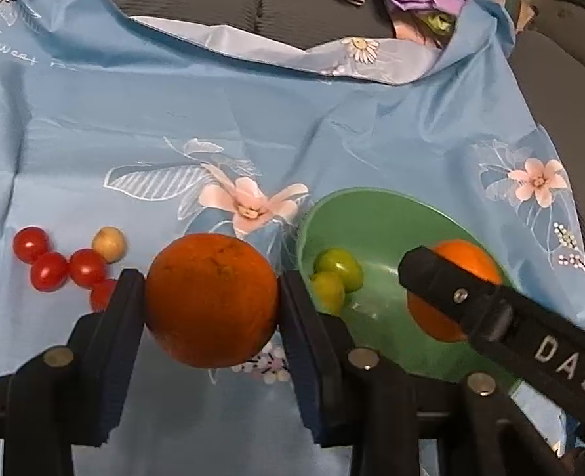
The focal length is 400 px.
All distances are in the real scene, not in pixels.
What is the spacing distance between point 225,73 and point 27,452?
23.16 inches

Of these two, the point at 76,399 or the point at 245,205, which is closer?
the point at 76,399

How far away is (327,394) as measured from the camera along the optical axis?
2.99 inches

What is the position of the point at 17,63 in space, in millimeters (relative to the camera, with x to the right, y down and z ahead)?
(-344, -216, 386)

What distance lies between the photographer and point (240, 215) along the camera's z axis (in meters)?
0.34

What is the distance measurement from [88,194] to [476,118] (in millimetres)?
678

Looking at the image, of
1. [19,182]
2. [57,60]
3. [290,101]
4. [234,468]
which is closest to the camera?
[234,468]

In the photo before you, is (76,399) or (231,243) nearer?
(76,399)

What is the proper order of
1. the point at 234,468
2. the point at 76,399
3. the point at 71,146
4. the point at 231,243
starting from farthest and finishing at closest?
the point at 71,146 → the point at 234,468 → the point at 231,243 → the point at 76,399

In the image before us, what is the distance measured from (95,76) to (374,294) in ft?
1.41

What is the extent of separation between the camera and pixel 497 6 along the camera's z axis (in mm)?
614

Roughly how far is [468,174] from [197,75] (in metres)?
0.46

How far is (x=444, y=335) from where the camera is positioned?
0.503ft

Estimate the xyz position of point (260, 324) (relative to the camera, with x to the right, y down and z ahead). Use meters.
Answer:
(-0.008, 0.024, 0.108)

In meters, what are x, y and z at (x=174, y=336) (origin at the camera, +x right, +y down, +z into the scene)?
(-0.031, 0.027, 0.104)

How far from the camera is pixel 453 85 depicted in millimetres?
666

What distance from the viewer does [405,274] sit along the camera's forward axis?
0.16m

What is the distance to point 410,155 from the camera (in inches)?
23.97

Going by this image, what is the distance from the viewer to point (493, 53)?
0.67 m

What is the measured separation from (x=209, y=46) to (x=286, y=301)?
20.26 inches

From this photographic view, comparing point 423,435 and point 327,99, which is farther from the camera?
point 327,99

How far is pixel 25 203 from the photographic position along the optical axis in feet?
0.84

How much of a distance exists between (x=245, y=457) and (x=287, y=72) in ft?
1.77
